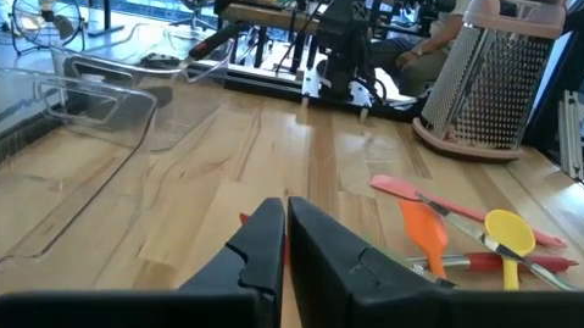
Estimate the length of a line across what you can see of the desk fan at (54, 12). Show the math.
Actual size: about 64.2 cm
Edge pixels: (13, 21), (79, 8)
Size in the image = sqrt((79 - 13)^2 + (21 - 8)^2) = 67 px
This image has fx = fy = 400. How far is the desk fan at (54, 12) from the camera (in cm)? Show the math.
Depth = focal length * actual size / size in the image = 400 * 64.2 / 67 = 383.3 cm
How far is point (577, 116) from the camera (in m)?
0.639
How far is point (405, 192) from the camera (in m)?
0.481
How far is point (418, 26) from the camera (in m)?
2.104
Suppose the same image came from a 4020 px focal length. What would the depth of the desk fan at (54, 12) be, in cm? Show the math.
Depth = focal length * actual size / size in the image = 4020 * 64.2 / 67 = 3852.0 cm
